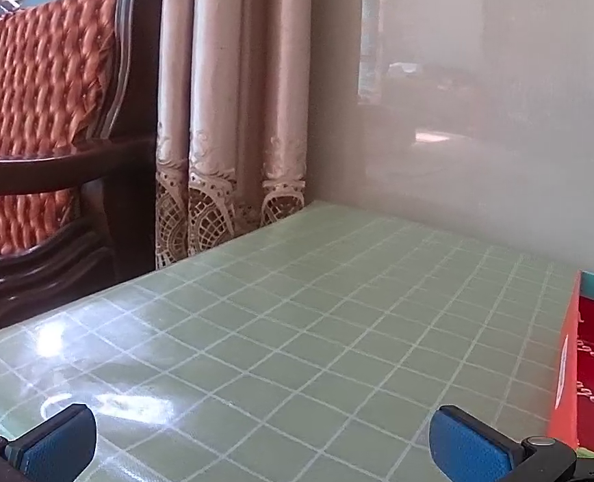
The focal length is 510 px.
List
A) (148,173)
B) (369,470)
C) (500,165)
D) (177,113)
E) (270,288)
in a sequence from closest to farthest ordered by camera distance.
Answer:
(369,470) → (270,288) → (500,165) → (177,113) → (148,173)

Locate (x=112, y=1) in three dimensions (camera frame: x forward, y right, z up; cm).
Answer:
(72.5, -28.9, 39.4)

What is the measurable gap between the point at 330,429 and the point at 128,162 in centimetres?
56.6

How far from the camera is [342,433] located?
0.253 m

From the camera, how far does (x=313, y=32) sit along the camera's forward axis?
700 millimetres

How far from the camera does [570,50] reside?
0.520 meters

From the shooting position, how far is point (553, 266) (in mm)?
526

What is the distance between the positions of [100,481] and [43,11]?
3.087ft

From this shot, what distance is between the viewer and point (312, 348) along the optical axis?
335 mm

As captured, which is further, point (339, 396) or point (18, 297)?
point (18, 297)

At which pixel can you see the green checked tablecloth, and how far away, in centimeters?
(300, 320), 37.1 centimeters

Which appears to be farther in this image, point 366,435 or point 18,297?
point 18,297

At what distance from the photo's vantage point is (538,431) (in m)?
0.260

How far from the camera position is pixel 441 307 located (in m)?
0.411

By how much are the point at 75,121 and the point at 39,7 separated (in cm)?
33.6

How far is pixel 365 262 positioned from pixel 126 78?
47.8 centimetres

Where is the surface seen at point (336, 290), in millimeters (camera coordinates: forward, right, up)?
(426, 33, -42)

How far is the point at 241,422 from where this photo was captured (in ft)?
0.841
